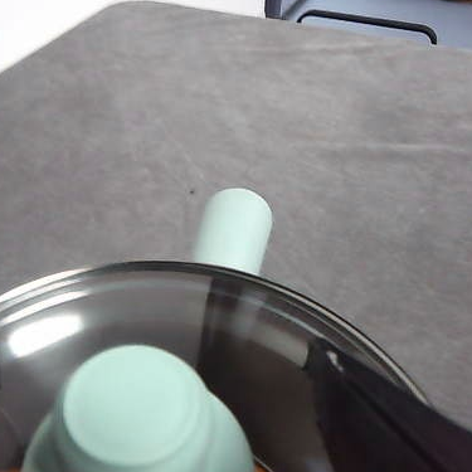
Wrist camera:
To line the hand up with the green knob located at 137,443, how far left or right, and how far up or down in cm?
0.4 left, 0.4 down
